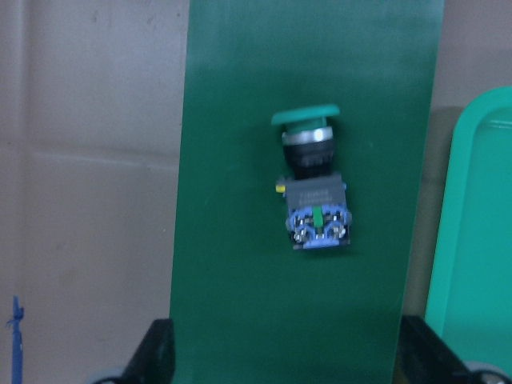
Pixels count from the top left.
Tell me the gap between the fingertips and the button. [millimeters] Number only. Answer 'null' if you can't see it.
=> 89
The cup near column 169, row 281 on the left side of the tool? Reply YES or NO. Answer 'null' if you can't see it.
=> null
